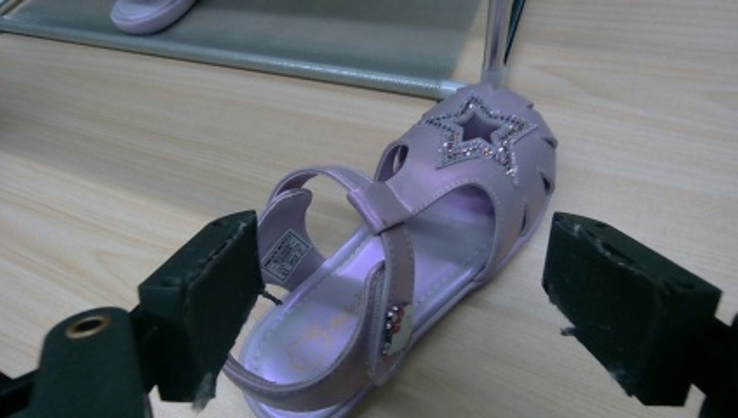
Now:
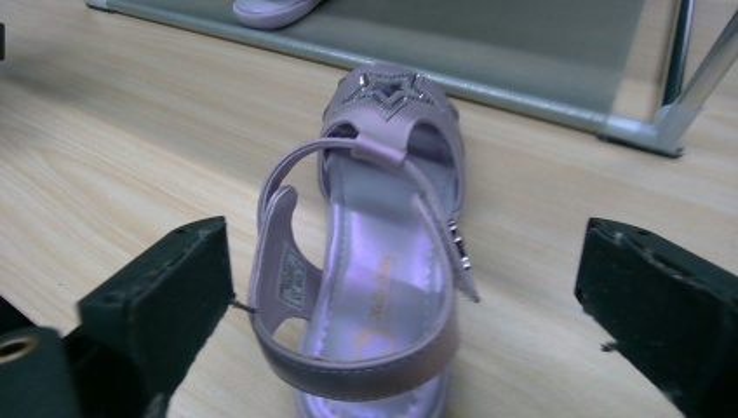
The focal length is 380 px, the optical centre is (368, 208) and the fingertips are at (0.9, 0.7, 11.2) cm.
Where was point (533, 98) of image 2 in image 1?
[379, 73]
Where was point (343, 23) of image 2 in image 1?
[221, 17]
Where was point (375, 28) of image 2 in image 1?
[249, 18]
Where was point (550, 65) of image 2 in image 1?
[403, 35]
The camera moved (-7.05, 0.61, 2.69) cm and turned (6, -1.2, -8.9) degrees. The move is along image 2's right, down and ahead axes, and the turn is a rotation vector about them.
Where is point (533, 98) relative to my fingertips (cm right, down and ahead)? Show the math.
In image 1: (379, 73)
Lens distortion: small
With the camera's turn undone = (379, 73) rotated by (-6, 1.2, 8.9) degrees = (404, 120)
Disparity in x = 404 - 533 = -129 px
Pixels from centre = 404 - 368 = 36 px
Depth = (focal length · move right - pixels from centre · move ahead) / disparity = (380 · (-7.05) - 36 · 2.69) / (-129) = (-2679 - 96.84) / (-129) = -2775.84 / (-129) = 21.5 cm
Right of the camera = (x - centre x) · depth / focal length = (533 - 368) · 21.5 / 380 = 9.3 cm
Down from the camera = (y - centre y) · depth / focal length = (98 - 208) · 21.5 / 380 = -6.2 cm
Offset = (right, down, depth) - fingertips = (9.3, -6.2, 21.5) - (0.9, 0.7, 11.2) = (8.4, -6.9, 10.3) cm
Would the fingertips close on that exact spot? no
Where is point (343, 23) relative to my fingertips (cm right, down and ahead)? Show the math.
In image 1: (221, 17)
Lens distortion: small
With the camera's turn undone = (221, 17) rotated by (-6, 1.2, 8.9) degrees = (263, 47)
Disparity in x = 263 - 343 = -80 px
Pixels from centre = 263 - 368 = -105 px
Depth = (focal length · move right - pixels from centre · move ahead) / disparity = (380 · (-7.05) - (-105) · 2.69) / (-80) = (-2679 - (-282.45)) / (-80) = -2396.55 / (-80) = 30.0 cm
Right of the camera = (x - centre x) · depth / focal length = (343 - 368) · 30.0 / 380 = -2.0 cm
Down from the camera = (y - centre y) · depth / focal length = (23 - 208) · 30.0 / 380 = -14.6 cm
Offset = (right, down, depth) - fingertips = (-2.0, -14.6, 30.0) - (0.9, 0.7, 11.2) = (-2.9, -15.3, 18.8) cm
Would the fingertips close on that exact spot? no
